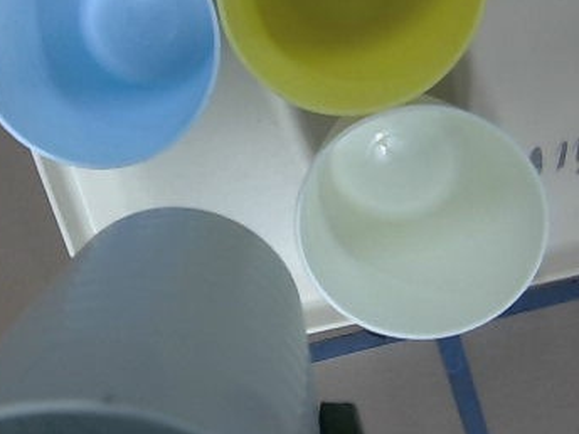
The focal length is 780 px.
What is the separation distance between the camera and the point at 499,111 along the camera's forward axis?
0.305m

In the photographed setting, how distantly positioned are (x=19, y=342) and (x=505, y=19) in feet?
0.745

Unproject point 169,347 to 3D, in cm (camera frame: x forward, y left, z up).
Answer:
(12.2, 1.9, -2.0)

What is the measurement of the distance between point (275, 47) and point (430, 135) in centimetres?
7.8

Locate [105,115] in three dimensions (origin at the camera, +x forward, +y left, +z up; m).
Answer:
(0.267, 0.064, 0.035)

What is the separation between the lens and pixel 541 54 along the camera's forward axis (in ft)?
0.970

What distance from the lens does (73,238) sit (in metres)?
0.327

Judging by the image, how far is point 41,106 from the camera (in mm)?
251

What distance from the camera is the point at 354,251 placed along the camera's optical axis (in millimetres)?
281

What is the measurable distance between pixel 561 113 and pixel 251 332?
0.209 m

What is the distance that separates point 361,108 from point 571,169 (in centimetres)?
12.5

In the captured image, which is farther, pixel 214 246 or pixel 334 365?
pixel 334 365

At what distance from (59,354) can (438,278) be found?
0.565 ft

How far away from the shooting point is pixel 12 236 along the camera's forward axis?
0.336 metres

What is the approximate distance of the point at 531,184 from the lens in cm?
23.3

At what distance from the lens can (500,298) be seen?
0.247 metres

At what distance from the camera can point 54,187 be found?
12.64 inches

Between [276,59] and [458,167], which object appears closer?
[276,59]

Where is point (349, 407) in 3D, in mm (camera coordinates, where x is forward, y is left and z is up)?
(158, -12, -38)

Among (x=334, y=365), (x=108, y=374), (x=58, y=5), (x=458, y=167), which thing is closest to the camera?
(x=108, y=374)

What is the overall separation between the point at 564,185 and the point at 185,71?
0.156 meters

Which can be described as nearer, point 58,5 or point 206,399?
point 206,399

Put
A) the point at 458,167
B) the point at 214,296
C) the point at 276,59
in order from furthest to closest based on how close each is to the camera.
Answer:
the point at 458,167 → the point at 276,59 → the point at 214,296
